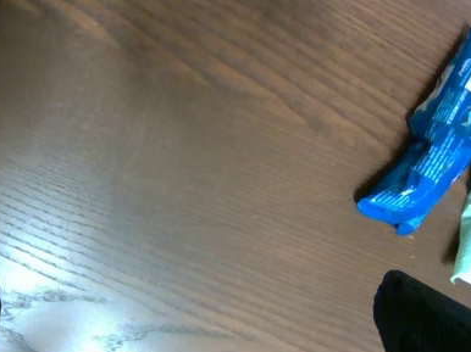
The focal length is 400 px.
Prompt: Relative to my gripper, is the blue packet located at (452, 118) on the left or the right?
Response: The blue packet located at (452, 118)? right.

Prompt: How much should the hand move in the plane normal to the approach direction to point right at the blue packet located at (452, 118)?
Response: Move the gripper 0.204 m to the right and 0.037 m down.

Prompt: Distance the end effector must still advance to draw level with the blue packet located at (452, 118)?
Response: I'd say 0.209 m.

